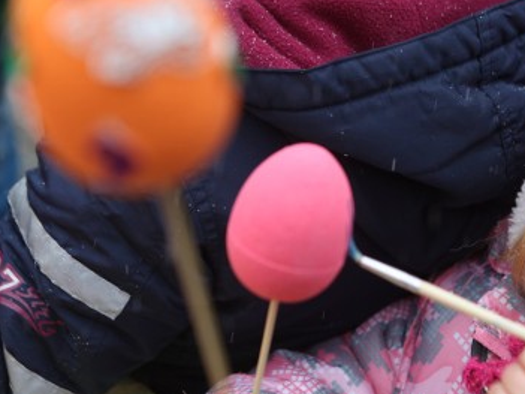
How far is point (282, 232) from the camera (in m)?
1.100
